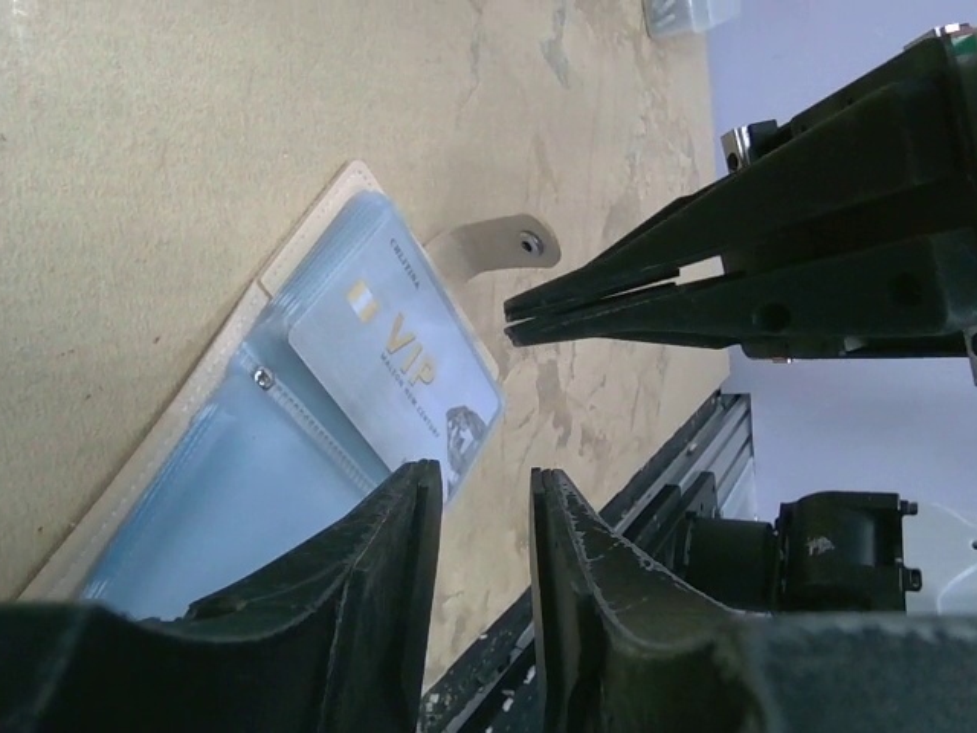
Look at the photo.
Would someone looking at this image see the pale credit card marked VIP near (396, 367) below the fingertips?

no

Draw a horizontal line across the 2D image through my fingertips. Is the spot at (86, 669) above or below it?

below

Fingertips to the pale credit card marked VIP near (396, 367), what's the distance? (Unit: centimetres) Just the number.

6.7

